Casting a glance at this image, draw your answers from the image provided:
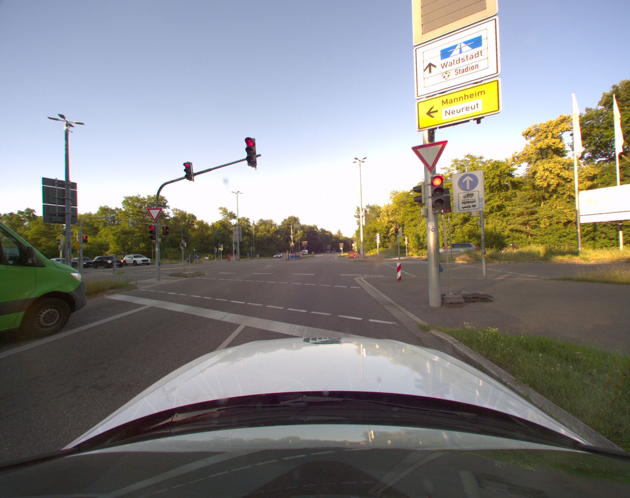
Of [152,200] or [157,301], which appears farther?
[152,200]

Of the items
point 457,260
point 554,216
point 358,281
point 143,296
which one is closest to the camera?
point 143,296

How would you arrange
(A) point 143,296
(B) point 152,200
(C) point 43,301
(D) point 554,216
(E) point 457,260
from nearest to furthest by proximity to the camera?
(C) point 43,301
(A) point 143,296
(E) point 457,260
(D) point 554,216
(B) point 152,200

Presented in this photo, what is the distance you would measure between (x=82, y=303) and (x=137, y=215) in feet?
247

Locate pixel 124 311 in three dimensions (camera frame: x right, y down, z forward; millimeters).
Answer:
(-5044, 1630, 6103)

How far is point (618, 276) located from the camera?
7865mm

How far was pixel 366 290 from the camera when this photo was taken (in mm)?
8487

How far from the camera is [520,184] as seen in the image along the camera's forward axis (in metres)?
40.3

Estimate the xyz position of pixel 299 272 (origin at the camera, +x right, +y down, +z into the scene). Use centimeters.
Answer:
(-129, 159, 1508)

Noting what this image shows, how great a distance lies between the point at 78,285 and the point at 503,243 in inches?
1723

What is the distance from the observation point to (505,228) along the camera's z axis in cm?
3568

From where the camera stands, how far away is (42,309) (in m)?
4.27

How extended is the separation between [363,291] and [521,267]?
11018 mm

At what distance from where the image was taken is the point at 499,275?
10611 mm

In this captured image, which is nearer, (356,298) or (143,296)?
(356,298)

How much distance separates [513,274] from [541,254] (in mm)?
9164

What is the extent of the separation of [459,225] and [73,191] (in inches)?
1961

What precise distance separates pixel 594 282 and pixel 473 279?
3483mm

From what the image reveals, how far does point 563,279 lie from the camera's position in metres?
9.02

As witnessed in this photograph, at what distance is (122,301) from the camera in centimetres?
737

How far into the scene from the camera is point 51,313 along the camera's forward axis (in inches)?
175

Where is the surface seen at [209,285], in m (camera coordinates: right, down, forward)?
(-4.94, 1.67, 10.56)

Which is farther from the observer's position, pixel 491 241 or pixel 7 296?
pixel 491 241
